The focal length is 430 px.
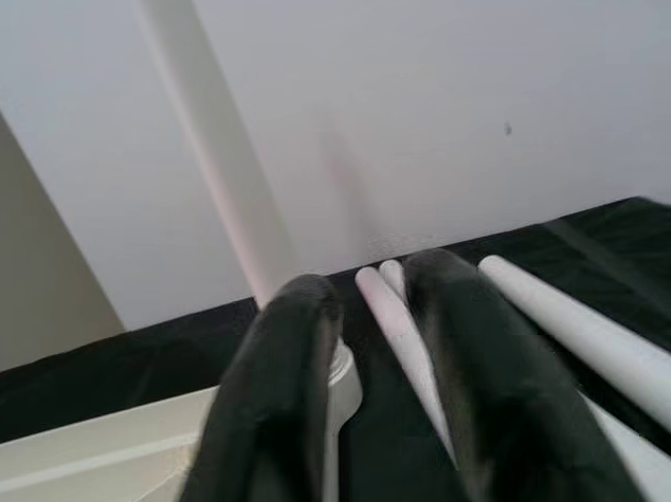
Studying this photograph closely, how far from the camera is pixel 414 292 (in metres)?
0.09

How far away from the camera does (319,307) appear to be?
0.08 meters

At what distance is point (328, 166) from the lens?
0.47m

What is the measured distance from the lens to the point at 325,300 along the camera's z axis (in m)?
0.08

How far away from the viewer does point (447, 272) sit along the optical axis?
83mm
